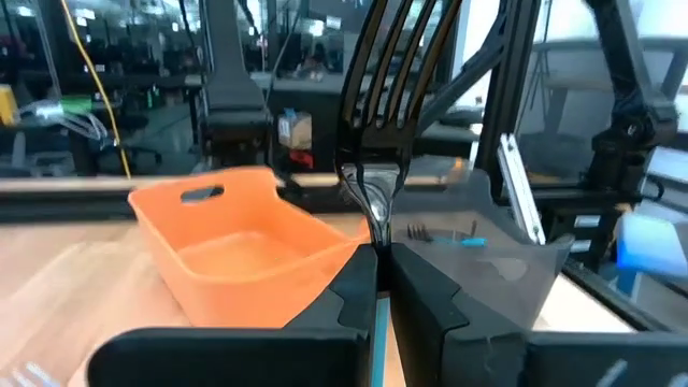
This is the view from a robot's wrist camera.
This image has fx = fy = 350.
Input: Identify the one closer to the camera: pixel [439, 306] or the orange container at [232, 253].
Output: Looks like pixel [439, 306].
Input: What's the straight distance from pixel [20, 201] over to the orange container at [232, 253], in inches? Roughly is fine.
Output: It comes to 13 in.
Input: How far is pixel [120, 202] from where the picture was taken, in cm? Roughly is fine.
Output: It's 46 cm away.
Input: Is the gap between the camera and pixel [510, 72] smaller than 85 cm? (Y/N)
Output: Y
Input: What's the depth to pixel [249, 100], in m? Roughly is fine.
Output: It's about 0.41 m away.
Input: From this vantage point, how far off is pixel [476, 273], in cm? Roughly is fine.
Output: That's 25 cm.
